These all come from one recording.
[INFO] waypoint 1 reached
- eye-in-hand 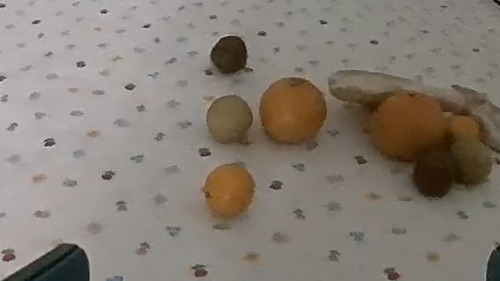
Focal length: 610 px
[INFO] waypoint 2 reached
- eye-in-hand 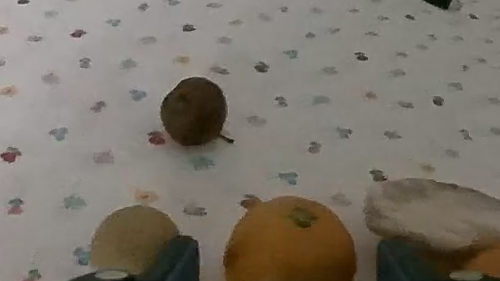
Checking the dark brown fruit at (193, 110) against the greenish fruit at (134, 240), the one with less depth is the greenish fruit.
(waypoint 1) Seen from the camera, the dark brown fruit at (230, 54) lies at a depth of 39.6 cm.
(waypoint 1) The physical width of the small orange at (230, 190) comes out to 2.5 cm.
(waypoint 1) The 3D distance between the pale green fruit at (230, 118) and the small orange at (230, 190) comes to 6.0 cm.
